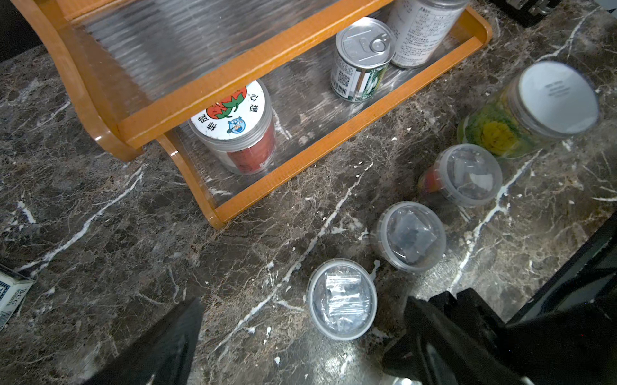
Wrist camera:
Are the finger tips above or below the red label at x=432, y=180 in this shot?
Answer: Below.
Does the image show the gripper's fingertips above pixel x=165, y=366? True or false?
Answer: True.
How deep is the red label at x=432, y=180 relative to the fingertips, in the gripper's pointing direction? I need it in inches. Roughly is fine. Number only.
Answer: 7
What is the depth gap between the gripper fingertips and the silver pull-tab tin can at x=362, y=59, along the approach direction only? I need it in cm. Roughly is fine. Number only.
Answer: 24
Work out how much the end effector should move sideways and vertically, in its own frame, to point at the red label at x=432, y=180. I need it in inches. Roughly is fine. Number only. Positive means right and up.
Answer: +6, -1
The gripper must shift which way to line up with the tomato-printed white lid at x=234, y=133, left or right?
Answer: left
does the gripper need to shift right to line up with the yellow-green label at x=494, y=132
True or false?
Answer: True.
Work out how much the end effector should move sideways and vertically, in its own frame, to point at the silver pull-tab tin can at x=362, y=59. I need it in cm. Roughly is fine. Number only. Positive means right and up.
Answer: +7, +10
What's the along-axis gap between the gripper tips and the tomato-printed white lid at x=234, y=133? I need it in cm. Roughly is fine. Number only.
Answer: 14
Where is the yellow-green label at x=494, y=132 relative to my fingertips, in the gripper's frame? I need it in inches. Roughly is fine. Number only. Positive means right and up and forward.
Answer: +9, +1, +8
